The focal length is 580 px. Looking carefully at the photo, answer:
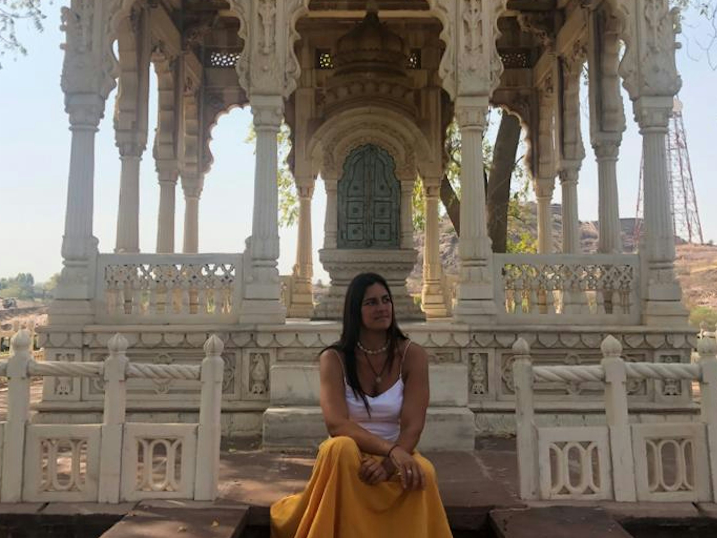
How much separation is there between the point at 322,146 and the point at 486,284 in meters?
5.23

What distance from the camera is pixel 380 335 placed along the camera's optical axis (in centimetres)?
340

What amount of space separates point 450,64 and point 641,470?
5.52 meters

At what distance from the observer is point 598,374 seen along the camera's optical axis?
4.23 meters

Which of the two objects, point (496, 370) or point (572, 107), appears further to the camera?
point (572, 107)

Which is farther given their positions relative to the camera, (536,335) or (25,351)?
(536,335)

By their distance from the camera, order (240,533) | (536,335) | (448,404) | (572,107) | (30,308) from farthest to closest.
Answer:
(30,308), (572,107), (536,335), (448,404), (240,533)

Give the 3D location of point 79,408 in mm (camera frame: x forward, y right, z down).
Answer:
(7096, -3351, 1673)

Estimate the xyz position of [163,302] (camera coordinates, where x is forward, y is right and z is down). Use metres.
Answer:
(9.30, -3.07, 0.53)

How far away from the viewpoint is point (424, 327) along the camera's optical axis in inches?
288

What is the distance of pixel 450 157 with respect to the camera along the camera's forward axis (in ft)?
51.6

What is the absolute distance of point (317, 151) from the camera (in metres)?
11.4

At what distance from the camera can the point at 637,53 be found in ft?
24.7

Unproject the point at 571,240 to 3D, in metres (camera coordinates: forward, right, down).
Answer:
(10.75, 3.95, -0.53)

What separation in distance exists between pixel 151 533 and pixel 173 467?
72 cm

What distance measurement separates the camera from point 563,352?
289 inches

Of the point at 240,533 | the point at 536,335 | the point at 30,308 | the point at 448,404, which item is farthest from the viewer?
the point at 30,308

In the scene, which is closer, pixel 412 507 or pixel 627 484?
pixel 412 507

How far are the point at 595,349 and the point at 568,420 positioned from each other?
970mm

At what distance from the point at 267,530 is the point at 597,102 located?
26.3 feet

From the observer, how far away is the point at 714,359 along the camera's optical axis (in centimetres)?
419

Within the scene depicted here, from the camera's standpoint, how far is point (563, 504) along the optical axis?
12.8 ft

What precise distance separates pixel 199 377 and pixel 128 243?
19.1ft
